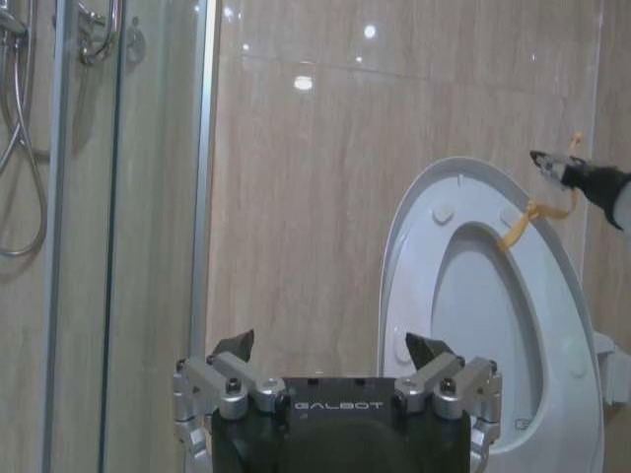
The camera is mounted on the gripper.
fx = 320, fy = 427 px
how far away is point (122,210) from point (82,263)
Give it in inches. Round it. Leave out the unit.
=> 4
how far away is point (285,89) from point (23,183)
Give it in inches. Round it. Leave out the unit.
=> 28
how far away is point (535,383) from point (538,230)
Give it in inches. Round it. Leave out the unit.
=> 8
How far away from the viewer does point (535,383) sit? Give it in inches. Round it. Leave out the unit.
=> 22
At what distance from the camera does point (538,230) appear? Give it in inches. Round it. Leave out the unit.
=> 24
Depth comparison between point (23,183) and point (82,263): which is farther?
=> point (23,183)
